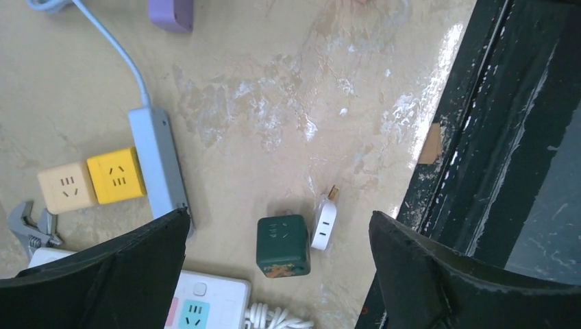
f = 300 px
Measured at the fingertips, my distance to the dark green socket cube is 18.7 cm.
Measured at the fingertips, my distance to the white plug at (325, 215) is 18.0 cm.
